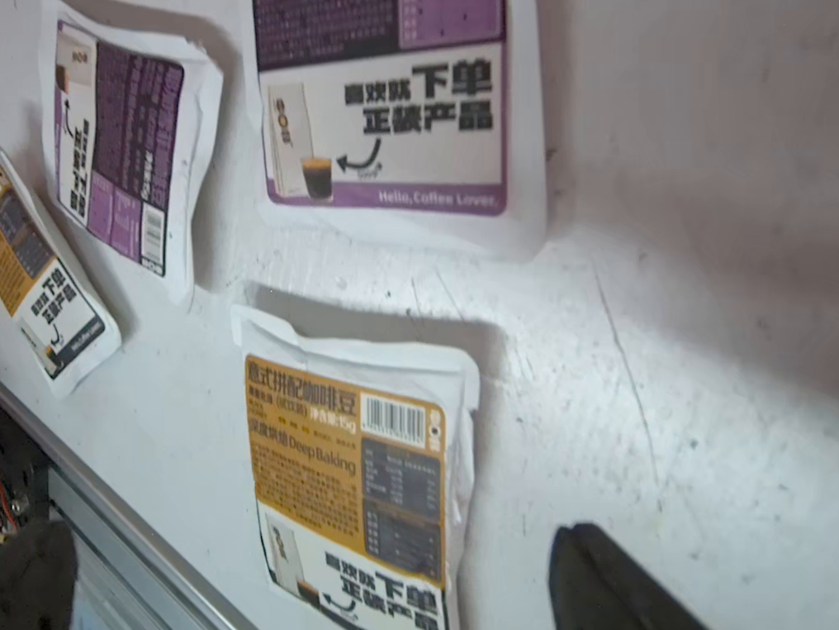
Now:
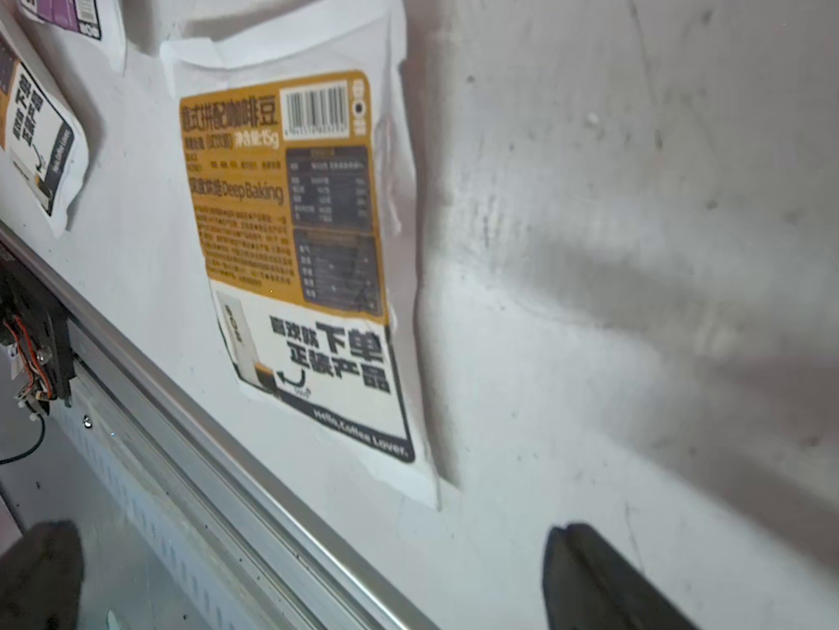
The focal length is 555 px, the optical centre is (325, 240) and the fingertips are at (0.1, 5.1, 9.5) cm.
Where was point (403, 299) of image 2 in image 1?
[454, 565]
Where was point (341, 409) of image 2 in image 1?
out of view
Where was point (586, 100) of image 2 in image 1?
[609, 464]
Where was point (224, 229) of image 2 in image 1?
[286, 472]
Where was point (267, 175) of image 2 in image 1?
[340, 450]
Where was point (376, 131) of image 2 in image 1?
[448, 451]
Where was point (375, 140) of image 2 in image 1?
[447, 457]
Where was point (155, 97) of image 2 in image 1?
[208, 326]
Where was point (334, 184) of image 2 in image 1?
[407, 478]
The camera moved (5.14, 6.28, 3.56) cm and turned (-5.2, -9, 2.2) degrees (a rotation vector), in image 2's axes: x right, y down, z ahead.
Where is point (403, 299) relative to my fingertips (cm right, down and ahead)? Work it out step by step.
In image 1: (454, 565)
Lens distortion: small, but non-square pixels can throw off triangulation
Depth: about 13.6 cm
Right of the camera = (x - centre x) * depth / focal length = (403 - 325) * 13.6 / 555 = 1.9 cm
Down from the camera = (y - centre y) * depth / focal length = (299 - 240) * 13.6 / 555 = 1.4 cm
Offset = (right, down, depth) - fingertips = (1.9, 1.4, 13.6) - (0.1, 5.1, 9.5) = (1.8, -3.7, 4.1) cm
Between the fingers? no
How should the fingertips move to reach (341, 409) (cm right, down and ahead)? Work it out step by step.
In image 1: out of view, so can't triangulate
Depth: about 15.9 cm
Right of the camera: about 0.5 cm
Down from the camera: about 4.5 cm
Offset = (right, down, depth) - fingertips = (0.5, 4.5, 15.9) - (0.1, 5.1, 9.5) = (0.4, -0.6, 6.4) cm
Between the fingers? no
